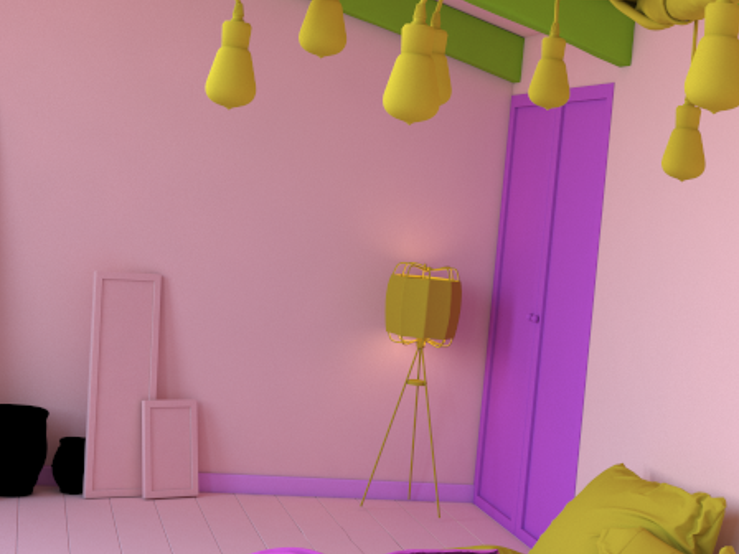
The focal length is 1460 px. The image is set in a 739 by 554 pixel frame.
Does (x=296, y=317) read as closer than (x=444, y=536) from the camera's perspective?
No

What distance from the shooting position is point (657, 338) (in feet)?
22.3

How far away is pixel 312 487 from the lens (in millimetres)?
9037

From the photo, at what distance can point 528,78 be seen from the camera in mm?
8864

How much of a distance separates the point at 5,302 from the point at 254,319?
1451 mm

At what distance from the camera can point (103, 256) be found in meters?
8.66

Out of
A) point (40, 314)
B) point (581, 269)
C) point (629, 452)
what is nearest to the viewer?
point (629, 452)

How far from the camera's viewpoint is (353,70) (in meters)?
8.91

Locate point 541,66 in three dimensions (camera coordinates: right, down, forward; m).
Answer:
(0.42, -0.51, 3.51)

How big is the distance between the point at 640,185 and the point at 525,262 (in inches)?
67.3

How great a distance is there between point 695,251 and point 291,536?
2835 millimetres

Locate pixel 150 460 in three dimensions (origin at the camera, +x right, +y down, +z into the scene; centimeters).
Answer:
(-125, 105, 858)

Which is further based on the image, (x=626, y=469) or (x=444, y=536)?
(x=444, y=536)

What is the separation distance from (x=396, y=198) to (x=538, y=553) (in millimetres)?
3240

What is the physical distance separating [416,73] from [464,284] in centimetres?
667

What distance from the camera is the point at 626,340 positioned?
23.4 ft

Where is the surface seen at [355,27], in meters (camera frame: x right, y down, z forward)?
(-0.09, -1.53, 8.89)

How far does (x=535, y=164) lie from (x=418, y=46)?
6.21m

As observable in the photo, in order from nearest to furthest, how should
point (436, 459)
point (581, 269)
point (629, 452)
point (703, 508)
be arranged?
point (703, 508) < point (629, 452) < point (581, 269) < point (436, 459)

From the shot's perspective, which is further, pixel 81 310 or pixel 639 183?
pixel 81 310

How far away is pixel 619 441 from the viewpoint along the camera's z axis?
7143 millimetres

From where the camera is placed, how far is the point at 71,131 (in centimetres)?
857

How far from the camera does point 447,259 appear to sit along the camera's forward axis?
9142mm
